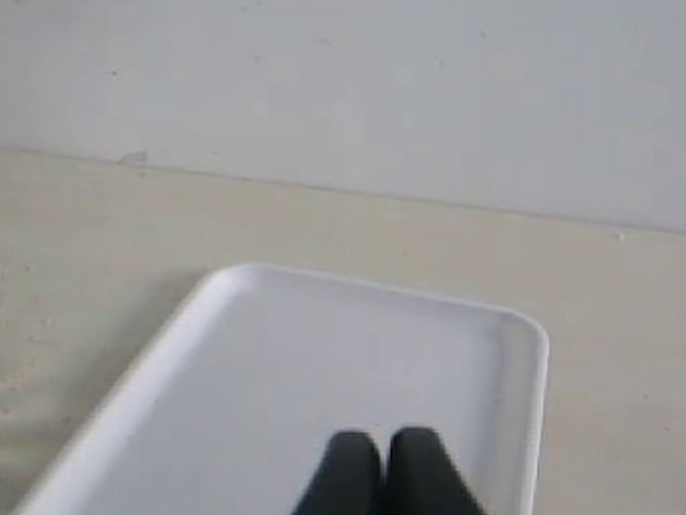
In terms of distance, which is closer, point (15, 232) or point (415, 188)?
point (15, 232)

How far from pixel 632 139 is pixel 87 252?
0.357 metres

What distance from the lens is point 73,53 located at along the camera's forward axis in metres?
0.690

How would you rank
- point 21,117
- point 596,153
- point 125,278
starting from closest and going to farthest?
point 125,278 < point 596,153 < point 21,117

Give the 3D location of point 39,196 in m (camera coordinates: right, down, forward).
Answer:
(-0.200, -0.041, 0.666)

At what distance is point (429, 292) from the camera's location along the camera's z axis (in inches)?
23.05

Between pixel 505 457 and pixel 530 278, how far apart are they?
183 millimetres

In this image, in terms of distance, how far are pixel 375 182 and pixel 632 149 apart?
17.8 cm

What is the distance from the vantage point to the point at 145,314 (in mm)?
547

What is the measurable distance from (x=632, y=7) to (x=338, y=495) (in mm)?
569

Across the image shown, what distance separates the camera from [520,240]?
656mm

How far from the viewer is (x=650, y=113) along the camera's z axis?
2.100 feet

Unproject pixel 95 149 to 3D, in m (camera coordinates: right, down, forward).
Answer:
(-0.177, -0.078, 0.723)

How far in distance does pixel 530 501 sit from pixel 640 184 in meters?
0.317

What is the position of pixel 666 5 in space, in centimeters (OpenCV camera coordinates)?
(20.0, -15.6, 60.2)

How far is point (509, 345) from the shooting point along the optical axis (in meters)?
0.537

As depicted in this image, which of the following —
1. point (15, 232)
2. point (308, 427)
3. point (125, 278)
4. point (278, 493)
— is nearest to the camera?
point (278, 493)

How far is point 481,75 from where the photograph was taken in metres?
0.647

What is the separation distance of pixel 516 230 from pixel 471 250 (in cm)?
4.9

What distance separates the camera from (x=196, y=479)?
0.432 metres

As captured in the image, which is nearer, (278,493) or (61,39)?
(278,493)

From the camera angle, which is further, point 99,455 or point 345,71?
point 345,71

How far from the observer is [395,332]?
21.38 inches
